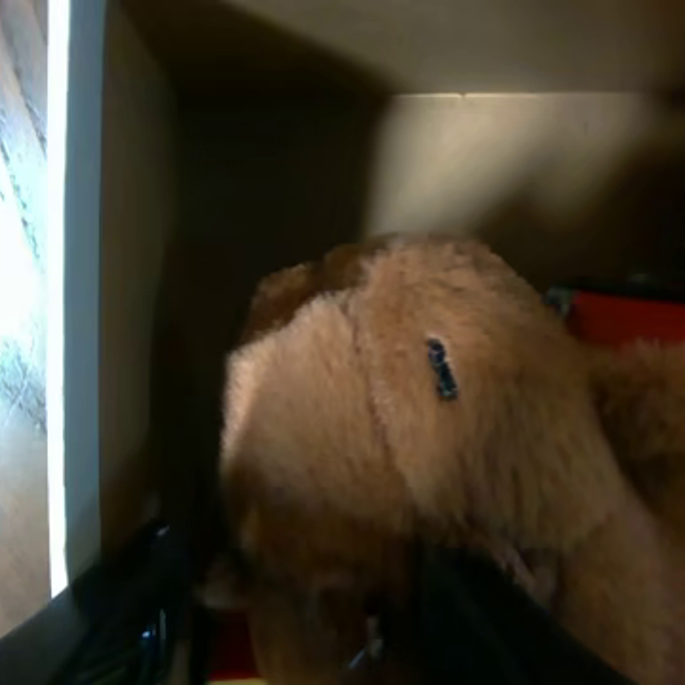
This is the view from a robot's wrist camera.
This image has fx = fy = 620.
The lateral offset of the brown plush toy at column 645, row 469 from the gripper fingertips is 5.0 centimetres to the right.
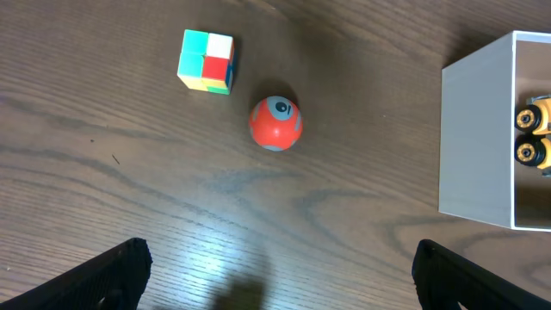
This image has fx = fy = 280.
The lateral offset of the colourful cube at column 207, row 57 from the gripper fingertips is 7.1 centimetres to the left.
